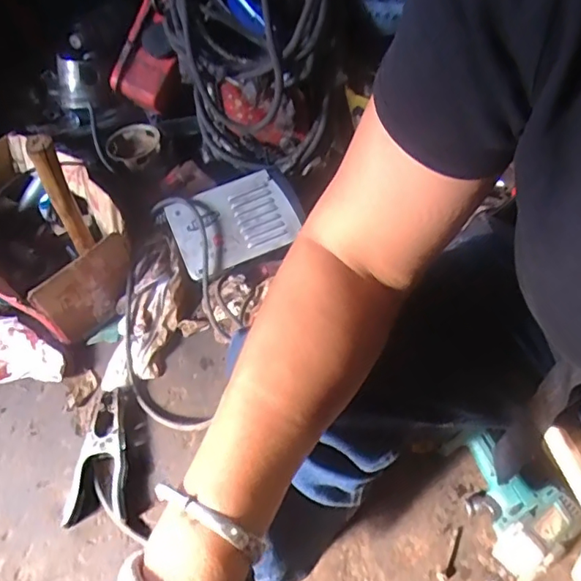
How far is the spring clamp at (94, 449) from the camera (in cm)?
81.4
